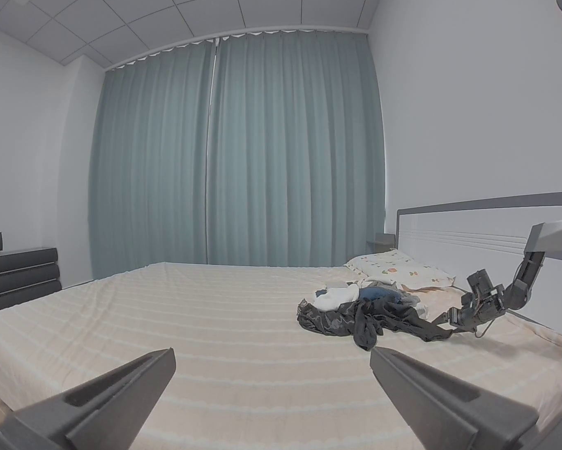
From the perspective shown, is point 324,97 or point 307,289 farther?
point 324,97

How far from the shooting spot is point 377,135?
6.310 feet

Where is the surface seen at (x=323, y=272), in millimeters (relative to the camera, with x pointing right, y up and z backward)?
(292, -321, -1434)

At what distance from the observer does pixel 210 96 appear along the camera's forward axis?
198.8 cm

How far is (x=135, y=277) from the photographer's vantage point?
1.135m

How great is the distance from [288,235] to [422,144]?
51.58 inches

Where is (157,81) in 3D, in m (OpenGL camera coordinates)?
(-1.397, 1.714, -2.021)

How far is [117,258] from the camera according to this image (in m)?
2.066

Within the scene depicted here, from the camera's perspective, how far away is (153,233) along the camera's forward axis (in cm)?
203.3

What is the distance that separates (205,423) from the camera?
250mm

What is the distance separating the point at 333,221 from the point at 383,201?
0.524m

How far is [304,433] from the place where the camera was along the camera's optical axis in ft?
0.801

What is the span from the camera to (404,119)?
1.474 meters

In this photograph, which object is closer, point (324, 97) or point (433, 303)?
point (433, 303)

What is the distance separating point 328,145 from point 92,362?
213.4 centimetres

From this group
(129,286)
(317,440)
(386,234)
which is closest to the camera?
(317,440)

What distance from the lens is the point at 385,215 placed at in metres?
1.927

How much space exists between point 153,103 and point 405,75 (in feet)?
8.162

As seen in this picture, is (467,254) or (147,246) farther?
(147,246)

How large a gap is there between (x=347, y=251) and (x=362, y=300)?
134.9cm

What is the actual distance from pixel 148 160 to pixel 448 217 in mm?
2623

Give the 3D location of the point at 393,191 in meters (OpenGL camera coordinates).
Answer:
(0.976, 0.308, -1.743)

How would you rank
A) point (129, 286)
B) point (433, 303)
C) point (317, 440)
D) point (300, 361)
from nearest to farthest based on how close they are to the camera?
point (317, 440), point (300, 361), point (433, 303), point (129, 286)
